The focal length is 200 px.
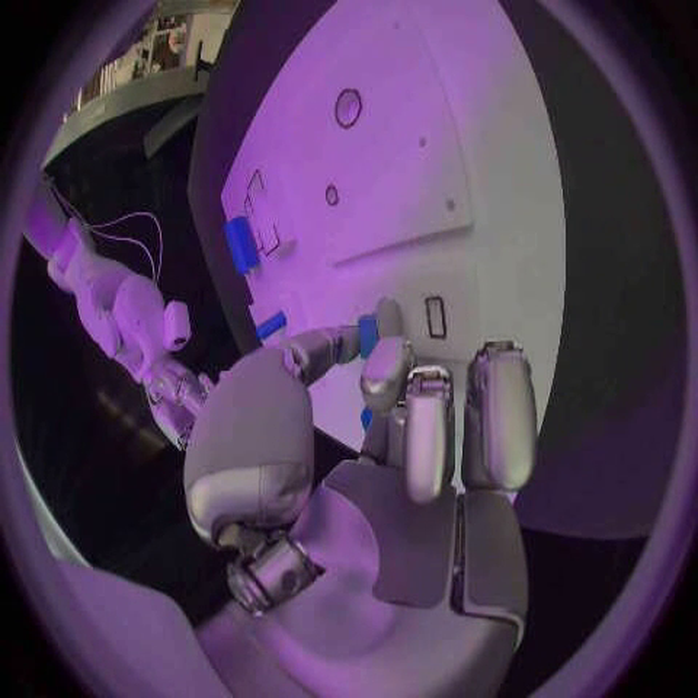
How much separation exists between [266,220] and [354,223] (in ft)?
0.351

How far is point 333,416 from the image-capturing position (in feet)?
1.019

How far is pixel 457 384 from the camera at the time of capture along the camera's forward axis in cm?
13.2

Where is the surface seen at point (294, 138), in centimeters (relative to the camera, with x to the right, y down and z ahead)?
(-5.0, -14.6, 12.9)

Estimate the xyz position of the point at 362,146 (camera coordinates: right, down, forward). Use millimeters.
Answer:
(7, -103, 100)

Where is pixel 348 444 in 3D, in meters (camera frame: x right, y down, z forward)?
(-0.006, 0.132, 0.322)

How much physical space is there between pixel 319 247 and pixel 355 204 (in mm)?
55

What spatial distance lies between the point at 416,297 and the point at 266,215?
6.40 inches

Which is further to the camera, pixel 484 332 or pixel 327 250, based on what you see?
pixel 327 250

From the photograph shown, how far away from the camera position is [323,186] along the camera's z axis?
0.437ft

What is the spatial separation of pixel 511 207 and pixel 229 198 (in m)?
0.355

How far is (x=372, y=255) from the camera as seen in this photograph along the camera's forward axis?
0.137m

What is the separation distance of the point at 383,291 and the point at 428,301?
0.035 m

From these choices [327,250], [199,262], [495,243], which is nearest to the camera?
[495,243]

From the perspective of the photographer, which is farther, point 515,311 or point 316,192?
point 316,192

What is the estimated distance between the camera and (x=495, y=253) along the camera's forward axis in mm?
85

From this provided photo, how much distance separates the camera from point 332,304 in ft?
0.616

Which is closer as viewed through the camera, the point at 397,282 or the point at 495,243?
the point at 495,243

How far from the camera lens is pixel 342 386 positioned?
24.9 cm

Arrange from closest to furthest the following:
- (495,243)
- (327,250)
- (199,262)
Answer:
(495,243)
(327,250)
(199,262)

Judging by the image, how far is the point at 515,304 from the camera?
0.088 m

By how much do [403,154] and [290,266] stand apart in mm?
157

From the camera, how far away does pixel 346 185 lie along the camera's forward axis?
12.0 centimetres
